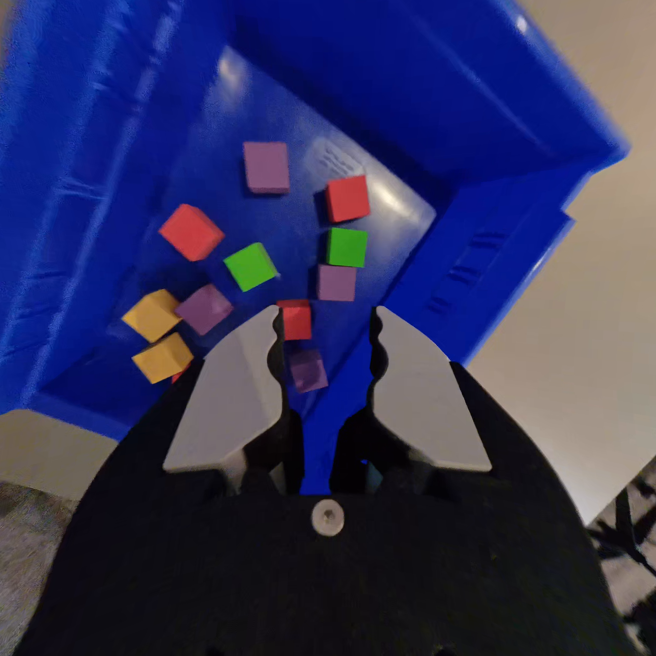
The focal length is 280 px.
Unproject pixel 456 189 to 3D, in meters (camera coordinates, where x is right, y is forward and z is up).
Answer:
(0.099, 0.211, 0.107)

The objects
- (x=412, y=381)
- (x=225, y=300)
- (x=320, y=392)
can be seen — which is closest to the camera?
(x=412, y=381)

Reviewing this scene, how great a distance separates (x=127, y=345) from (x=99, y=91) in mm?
167

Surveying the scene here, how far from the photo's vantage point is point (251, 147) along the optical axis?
0.167m

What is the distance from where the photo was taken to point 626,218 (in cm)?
23.9

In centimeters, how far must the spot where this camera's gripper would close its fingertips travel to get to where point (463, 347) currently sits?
7.6

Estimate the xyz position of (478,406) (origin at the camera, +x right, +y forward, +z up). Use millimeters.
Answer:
(42, 77, -22)

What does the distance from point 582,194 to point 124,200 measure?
338 mm

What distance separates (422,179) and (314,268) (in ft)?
0.346

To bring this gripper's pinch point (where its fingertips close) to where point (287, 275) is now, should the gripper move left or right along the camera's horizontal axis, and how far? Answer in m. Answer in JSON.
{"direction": "left", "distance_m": 0.032}

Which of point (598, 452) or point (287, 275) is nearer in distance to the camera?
point (287, 275)

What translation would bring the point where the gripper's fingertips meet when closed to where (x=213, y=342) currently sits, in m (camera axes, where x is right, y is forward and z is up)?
(-0.094, 0.083, -0.021)

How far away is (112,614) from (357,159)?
0.768ft

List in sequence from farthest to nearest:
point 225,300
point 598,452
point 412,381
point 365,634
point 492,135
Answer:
point 598,452 → point 225,300 → point 492,135 → point 412,381 → point 365,634

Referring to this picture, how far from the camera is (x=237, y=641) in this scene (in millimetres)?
37

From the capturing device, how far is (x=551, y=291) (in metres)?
0.253

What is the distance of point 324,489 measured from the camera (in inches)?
7.65

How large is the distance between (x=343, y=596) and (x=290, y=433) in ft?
0.698

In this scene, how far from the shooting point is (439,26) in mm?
115

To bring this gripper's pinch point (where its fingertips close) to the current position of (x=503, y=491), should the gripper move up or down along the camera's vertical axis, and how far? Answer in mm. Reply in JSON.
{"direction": "down", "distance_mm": 43}

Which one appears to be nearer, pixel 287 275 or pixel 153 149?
pixel 153 149

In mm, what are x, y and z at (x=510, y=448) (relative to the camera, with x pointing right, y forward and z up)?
(44, 66, -29)

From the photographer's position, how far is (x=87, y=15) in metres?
0.098

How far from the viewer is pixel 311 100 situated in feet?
0.606

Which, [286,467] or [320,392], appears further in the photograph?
[320,392]

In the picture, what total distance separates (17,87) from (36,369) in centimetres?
15.1

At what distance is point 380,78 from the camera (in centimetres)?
15.5
